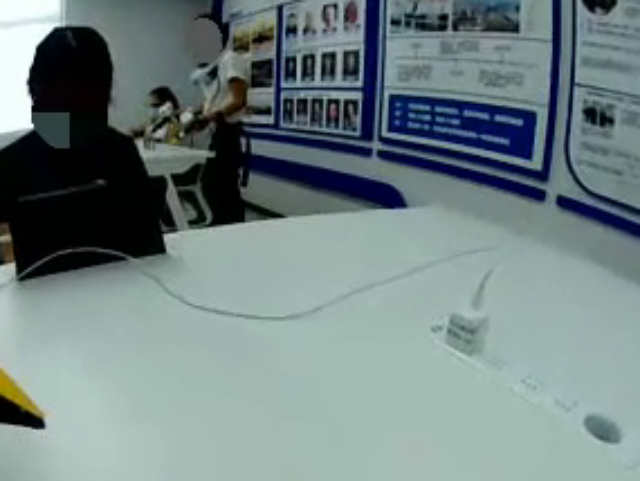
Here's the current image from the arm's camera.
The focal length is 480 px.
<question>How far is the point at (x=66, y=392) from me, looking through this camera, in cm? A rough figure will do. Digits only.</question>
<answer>33</answer>
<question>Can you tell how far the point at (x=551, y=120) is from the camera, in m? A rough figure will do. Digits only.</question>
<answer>2.05</answer>
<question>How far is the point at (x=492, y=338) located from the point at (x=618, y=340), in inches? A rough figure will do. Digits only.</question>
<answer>8</answer>
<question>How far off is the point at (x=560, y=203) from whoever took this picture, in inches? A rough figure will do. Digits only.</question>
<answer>82</answer>
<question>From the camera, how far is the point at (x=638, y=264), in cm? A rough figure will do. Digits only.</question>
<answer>177</answer>
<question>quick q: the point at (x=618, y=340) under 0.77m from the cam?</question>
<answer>yes</answer>
